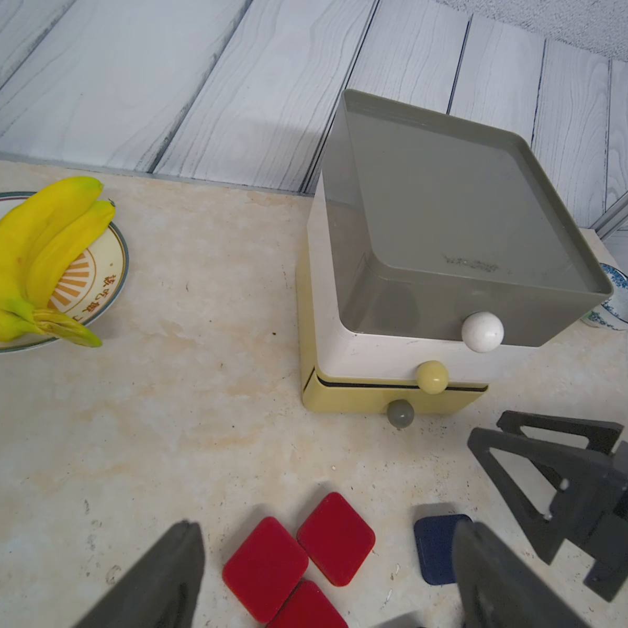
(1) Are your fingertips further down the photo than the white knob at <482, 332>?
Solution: Yes.
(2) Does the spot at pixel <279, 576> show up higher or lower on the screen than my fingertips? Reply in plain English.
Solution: In the photo, the spot at pixel <279, 576> appears lower than the fingertips.
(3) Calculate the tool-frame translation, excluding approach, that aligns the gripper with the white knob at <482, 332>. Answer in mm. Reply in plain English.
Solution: The sideways and vertical offset from the gripper's axis to the white knob at <482, 332> is 116 millimetres to the right and 25 millimetres down.
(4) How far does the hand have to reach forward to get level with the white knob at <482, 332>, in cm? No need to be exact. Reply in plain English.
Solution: The forward distance from the fingertips along the tool axis to the white knob at <482, 332> is 16 centimetres.
